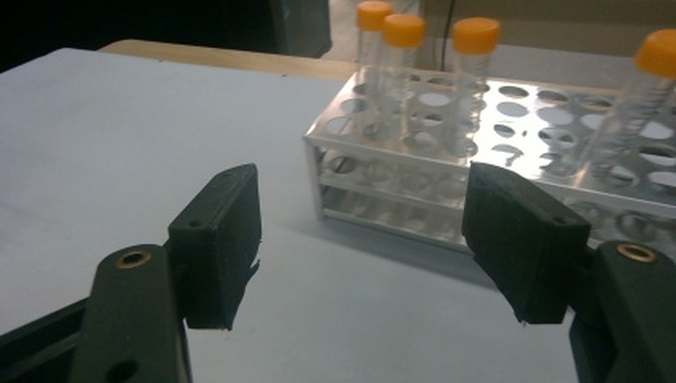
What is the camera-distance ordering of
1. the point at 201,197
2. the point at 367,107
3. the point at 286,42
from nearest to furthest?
1. the point at 201,197
2. the point at 367,107
3. the point at 286,42

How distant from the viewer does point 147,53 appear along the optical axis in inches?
22.46

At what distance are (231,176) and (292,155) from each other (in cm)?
21.8

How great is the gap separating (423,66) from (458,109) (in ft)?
4.809

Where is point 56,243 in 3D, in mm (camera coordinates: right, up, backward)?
(-205, -38, -251)

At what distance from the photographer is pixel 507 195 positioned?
82mm

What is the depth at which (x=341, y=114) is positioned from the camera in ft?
0.714

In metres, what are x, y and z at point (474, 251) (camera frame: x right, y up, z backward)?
(0.039, -0.017, -0.098)

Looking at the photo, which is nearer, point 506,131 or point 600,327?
point 600,327

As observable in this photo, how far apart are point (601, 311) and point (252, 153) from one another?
11.29 inches

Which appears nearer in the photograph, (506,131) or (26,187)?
(506,131)

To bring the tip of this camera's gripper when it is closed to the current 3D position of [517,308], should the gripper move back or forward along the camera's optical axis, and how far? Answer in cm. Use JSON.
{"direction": "back", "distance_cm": 3.3}

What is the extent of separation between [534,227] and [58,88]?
1.852 ft

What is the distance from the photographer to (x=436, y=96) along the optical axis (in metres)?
0.225

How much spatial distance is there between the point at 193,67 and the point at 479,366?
0.471 meters

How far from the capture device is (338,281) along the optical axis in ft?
0.698

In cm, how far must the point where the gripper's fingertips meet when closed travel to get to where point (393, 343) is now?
10.4

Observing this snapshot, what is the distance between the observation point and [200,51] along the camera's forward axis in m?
0.563

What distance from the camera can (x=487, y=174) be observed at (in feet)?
0.300

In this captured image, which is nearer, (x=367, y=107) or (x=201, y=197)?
(x=201, y=197)

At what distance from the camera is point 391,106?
20.4 cm

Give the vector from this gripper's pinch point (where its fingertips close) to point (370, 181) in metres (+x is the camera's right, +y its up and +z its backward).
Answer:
(0.011, 0.013, -0.096)

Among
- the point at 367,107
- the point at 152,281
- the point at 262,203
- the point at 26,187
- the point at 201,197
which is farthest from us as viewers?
the point at 26,187

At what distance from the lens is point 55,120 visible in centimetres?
38.3

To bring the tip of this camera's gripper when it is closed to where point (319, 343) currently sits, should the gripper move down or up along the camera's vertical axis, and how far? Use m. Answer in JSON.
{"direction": "down", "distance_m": 0.075}

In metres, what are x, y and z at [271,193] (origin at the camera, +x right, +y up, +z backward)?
(-0.052, -0.002, -0.275)

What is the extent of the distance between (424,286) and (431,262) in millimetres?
18
